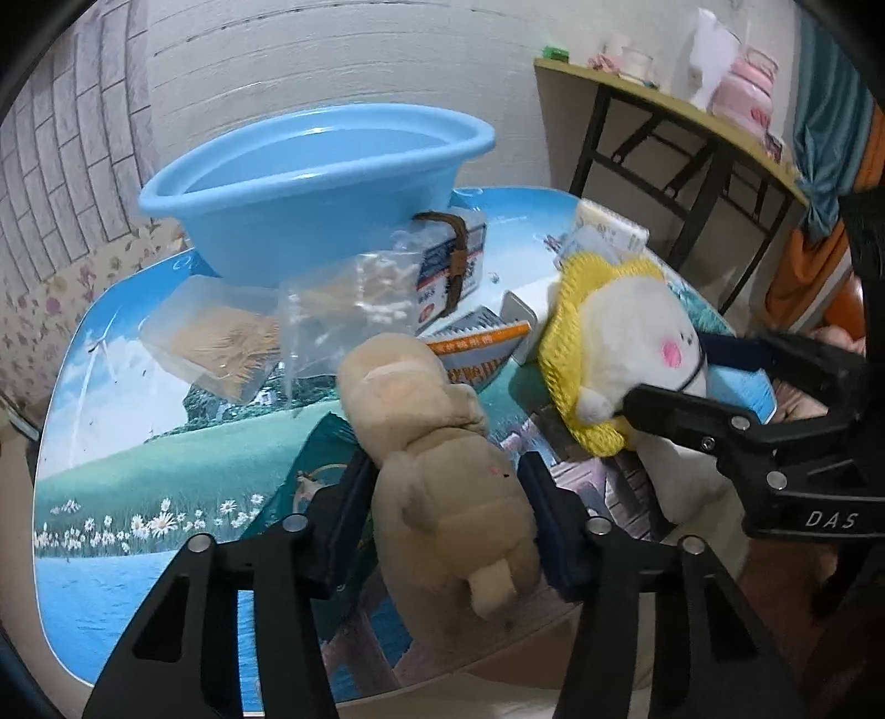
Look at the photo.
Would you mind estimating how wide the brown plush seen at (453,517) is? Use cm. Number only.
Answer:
4.2
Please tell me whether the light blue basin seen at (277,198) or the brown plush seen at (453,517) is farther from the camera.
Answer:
light blue basin
